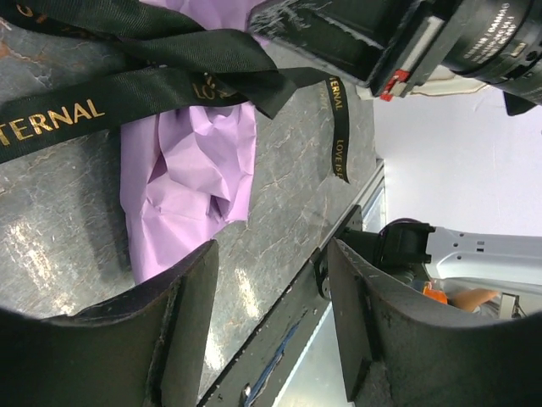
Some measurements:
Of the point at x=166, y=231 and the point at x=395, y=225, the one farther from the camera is the point at x=395, y=225.
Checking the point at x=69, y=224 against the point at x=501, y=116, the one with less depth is the point at x=69, y=224.
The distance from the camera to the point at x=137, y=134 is 184 mm.
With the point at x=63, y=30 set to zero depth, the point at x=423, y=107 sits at 510 mm.
